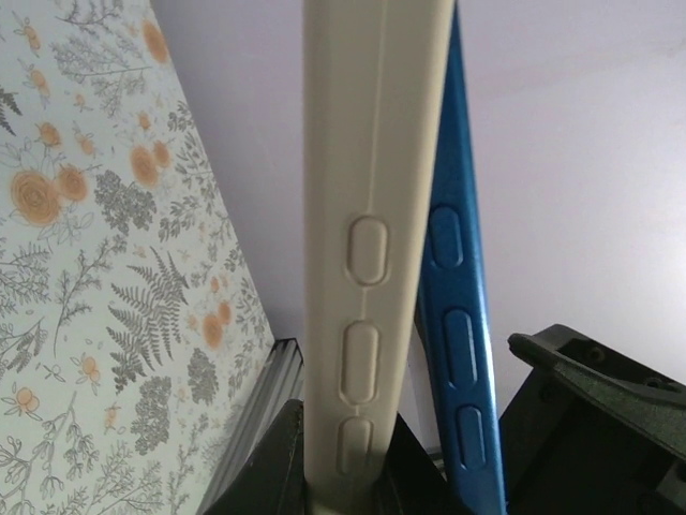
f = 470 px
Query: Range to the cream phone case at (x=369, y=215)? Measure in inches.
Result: Maybe 1.9 in.
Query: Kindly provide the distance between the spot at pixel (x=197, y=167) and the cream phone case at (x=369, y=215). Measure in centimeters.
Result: Estimated: 56.7 cm.
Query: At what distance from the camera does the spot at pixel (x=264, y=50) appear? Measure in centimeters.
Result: Depth: 60.3 cm.
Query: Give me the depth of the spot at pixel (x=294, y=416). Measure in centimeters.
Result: Approximately 8.1 cm.
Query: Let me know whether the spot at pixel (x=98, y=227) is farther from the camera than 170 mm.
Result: yep
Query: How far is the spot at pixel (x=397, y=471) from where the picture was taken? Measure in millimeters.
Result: It's 63 mm away.
